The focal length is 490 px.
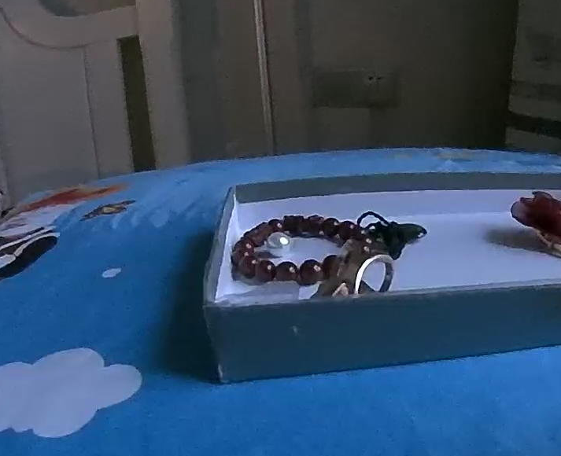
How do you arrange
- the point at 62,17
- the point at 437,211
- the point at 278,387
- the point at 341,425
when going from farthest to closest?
the point at 62,17
the point at 437,211
the point at 278,387
the point at 341,425

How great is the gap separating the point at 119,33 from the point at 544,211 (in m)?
0.921

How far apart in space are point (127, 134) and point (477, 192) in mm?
836

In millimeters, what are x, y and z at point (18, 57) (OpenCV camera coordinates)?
(-580, -413, 936)

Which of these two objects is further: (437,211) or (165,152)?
(165,152)

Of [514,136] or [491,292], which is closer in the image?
[491,292]

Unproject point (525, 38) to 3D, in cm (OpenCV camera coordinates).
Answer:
(42.5, -36.7, 75.7)

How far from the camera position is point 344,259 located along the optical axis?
0.821ft

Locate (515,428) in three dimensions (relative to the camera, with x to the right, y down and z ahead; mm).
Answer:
(80, 64, 139)

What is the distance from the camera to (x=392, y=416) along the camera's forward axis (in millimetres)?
153

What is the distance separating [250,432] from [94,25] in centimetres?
100.4

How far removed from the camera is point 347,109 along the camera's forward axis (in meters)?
1.024

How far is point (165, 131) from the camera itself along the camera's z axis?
3.266ft

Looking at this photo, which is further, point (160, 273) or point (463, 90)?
point (463, 90)

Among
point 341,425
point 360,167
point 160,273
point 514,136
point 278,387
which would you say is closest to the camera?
point 341,425

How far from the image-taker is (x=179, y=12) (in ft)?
3.109

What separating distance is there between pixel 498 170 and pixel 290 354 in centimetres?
40.2

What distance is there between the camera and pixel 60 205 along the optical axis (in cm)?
45.8

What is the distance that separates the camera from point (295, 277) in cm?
24.5

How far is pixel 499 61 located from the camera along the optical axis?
3.209 feet

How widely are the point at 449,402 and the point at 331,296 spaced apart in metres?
0.057

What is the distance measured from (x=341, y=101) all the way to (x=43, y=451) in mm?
964

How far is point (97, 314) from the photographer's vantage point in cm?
24.5
